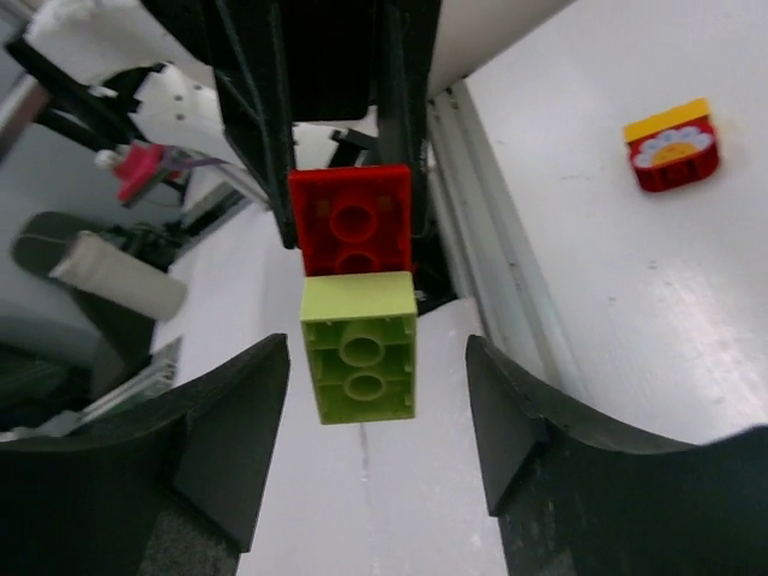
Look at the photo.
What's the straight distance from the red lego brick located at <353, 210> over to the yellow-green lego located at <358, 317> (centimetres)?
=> 3.1
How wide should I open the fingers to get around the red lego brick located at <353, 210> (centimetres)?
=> 3.1
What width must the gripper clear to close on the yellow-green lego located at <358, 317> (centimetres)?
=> 3.3
